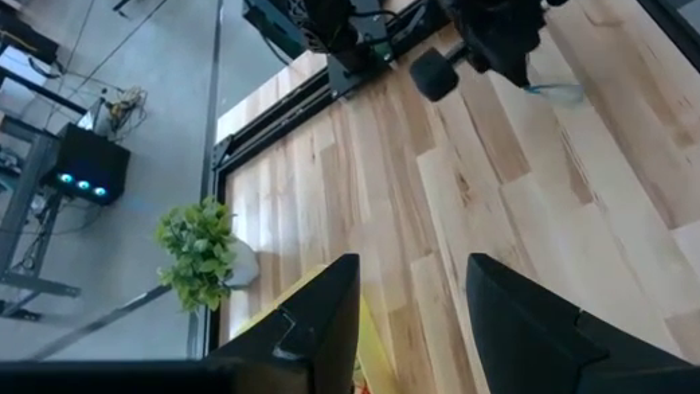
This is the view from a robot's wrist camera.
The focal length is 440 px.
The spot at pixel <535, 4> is thirteen centimetres above the tabletop.
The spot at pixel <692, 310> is zero centimetres above the tabletop.
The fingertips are thirty-five centimetres off the tabletop.
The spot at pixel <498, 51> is twelve centimetres above the tabletop.
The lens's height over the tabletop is forty-five centimetres.
